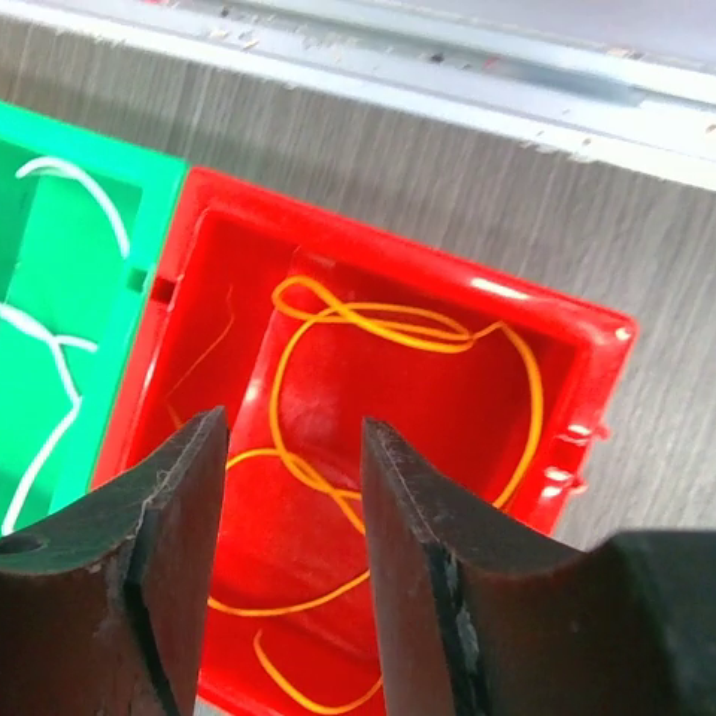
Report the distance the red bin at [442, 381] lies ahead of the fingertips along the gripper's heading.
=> About 2.3 inches along the axis.
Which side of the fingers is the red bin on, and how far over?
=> Close to 2.1 inches right.
